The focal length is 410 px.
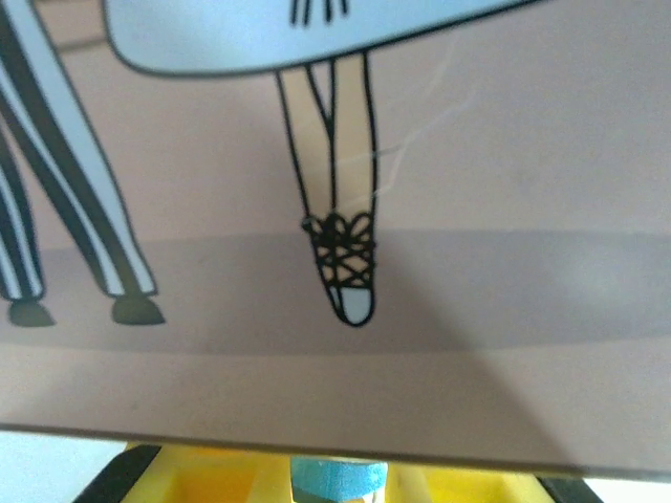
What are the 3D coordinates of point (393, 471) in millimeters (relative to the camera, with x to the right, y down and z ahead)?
(9, 32, 59)

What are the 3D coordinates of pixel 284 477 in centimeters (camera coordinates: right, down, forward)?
(-0.7, 3.2, 5.8)

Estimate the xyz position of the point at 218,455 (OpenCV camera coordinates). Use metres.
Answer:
(-0.017, 0.029, 0.059)

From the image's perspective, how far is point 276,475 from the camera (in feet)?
0.191

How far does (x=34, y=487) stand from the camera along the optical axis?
231 mm

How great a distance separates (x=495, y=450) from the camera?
55 mm

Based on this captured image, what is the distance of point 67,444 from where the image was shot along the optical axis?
0.207 m

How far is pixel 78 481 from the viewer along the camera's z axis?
0.220 metres

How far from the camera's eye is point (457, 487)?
56 mm

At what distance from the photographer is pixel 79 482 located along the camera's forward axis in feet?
0.721

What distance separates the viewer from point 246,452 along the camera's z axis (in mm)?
60

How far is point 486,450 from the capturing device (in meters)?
0.055
